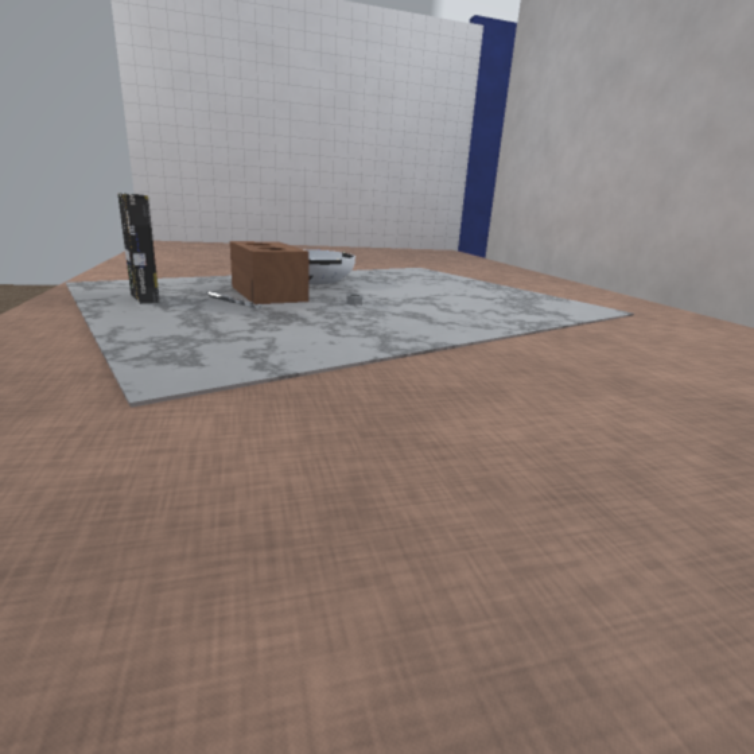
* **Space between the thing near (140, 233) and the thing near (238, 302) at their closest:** 5 cm
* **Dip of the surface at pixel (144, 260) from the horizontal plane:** 90°
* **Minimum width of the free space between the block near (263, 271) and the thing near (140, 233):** 8 cm
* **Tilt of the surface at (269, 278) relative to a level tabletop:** 90°
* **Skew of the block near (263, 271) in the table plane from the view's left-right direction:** 61°
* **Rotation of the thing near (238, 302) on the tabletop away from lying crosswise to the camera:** 36°
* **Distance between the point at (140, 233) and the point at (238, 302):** 10 cm
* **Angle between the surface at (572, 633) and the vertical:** 90°
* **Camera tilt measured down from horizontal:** 21°
